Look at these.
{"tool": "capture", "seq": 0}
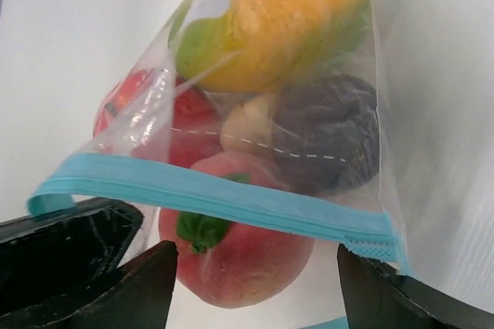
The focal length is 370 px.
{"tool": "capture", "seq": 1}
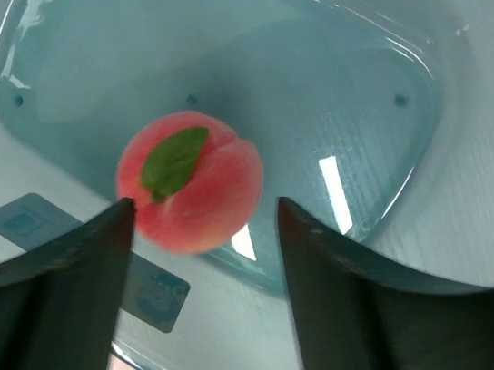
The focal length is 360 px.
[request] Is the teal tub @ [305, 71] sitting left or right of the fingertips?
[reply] Right.
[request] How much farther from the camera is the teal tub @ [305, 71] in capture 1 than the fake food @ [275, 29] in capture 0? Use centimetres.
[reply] 7.2 cm.
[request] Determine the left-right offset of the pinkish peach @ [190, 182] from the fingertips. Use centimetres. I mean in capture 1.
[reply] Left 0.6 cm.
